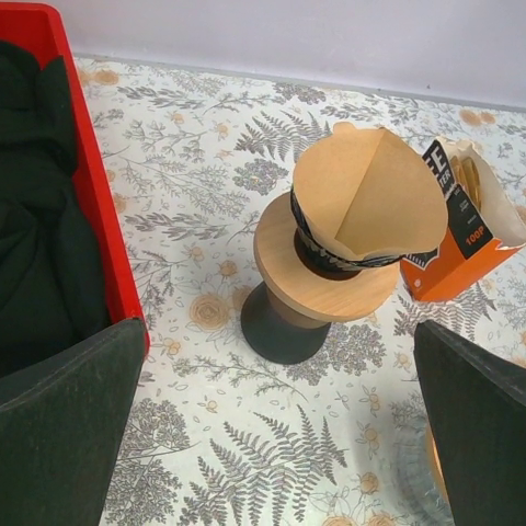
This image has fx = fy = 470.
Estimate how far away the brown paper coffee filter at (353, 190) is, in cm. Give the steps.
Actual size ≈ 9.7 cm
Endpoints: (297, 198), (435, 180)
Apparent size = √((435 - 297)² + (198 - 180)²) = 139 px
Depth = focal length × actual size / apparent size = 470 × 9.7 / 139 = 32.8 cm
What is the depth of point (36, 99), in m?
0.466
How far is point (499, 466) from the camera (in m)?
0.092
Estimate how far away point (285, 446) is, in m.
0.426
